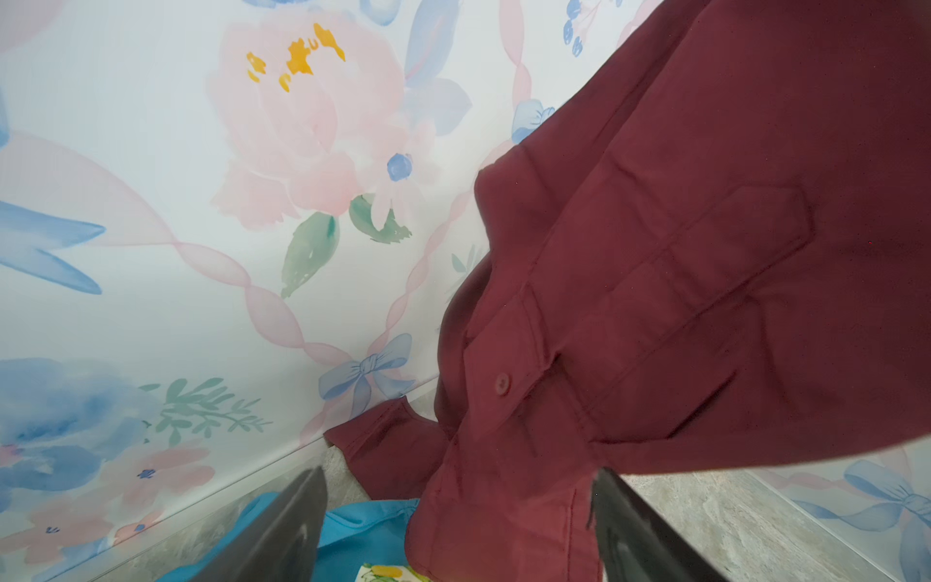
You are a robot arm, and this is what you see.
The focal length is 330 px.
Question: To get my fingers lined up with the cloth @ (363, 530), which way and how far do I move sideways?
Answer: left 8.7 cm

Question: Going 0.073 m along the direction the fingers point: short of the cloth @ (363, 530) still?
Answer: yep

